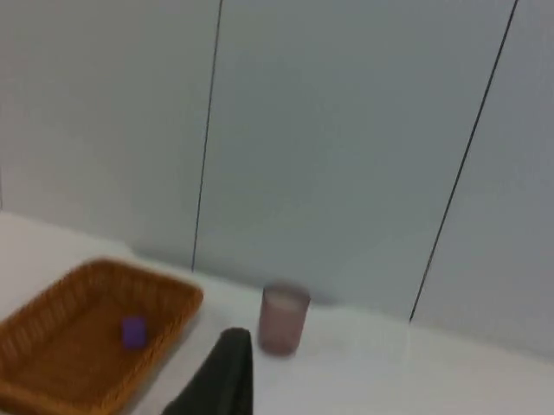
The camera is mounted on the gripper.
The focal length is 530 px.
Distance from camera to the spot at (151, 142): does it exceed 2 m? Nope.
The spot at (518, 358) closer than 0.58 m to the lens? Nope.
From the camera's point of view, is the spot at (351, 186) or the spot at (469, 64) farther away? The spot at (351, 186).
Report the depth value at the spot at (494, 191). 0.783 m.
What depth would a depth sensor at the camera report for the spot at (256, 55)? 0.792 m.
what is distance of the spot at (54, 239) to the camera 0.986 m.
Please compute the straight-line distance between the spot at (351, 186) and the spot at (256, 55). 0.247 m.
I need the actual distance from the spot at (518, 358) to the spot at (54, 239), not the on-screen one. 0.832 m.
